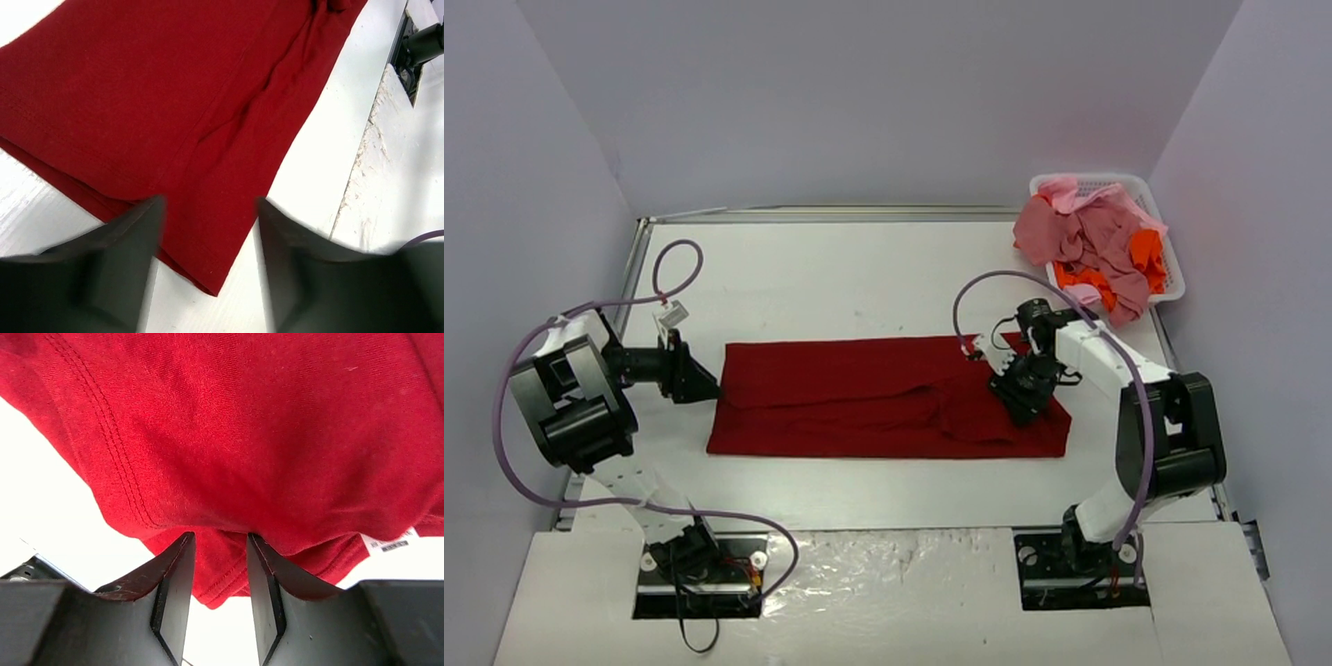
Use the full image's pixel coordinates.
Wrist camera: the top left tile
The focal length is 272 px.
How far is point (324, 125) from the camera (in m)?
0.375
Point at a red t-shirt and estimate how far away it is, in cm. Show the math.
Location: (173, 104)
Edges: (40, 20), (289, 147)
Apparent span = sqrt((289 - 40)^2 + (147 - 20)^2) = 280 px
Real span: about 25.8 cm
Depth = focal length * real span / apparent span = 272 * 25.8 / 280 = 25.1 cm
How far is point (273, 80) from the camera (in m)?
0.315
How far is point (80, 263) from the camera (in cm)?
6.1
